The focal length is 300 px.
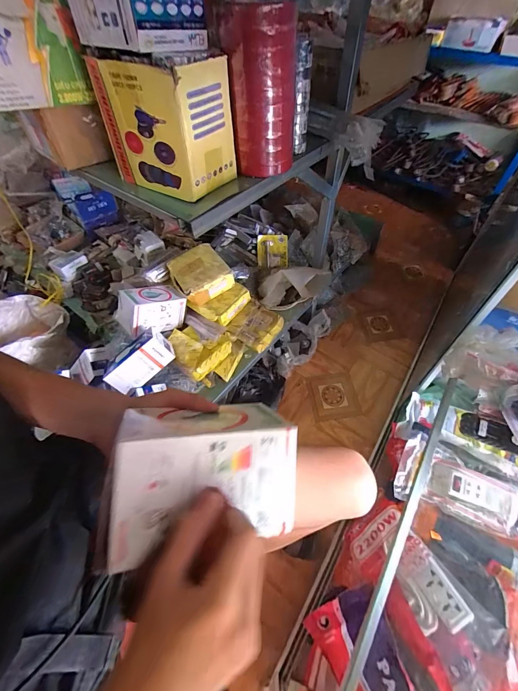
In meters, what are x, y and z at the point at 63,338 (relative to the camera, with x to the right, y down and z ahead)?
(-0.635, -0.034, 1.012)

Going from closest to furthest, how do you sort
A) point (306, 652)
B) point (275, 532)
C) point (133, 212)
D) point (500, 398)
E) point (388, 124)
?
point (275, 532), point (500, 398), point (306, 652), point (133, 212), point (388, 124)

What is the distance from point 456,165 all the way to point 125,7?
5.708ft

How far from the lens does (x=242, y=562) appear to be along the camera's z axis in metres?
0.233

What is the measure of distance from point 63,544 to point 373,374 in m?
1.000

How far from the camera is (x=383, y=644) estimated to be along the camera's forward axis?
1.897 ft

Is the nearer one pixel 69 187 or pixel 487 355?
pixel 487 355

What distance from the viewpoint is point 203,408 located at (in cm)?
35.7

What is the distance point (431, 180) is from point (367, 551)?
5.432ft

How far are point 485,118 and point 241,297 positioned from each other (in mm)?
1376

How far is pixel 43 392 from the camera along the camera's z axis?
36.0 cm

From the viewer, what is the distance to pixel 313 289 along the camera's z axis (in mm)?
913

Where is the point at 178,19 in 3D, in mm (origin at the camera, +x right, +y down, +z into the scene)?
(-104, -421, 345)

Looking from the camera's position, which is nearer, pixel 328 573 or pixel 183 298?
pixel 328 573

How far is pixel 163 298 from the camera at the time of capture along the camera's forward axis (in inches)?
34.28

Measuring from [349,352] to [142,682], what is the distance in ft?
3.455

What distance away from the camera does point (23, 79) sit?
1.324 feet

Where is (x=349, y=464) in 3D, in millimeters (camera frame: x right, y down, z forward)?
(140, 177, 476)

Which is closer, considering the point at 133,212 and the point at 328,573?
the point at 328,573

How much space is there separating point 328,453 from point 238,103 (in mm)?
555

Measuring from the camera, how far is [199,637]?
0.213m

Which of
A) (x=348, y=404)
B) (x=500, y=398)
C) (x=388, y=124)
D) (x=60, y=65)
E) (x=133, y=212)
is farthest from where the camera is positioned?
(x=388, y=124)

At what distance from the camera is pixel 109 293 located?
3.508 ft
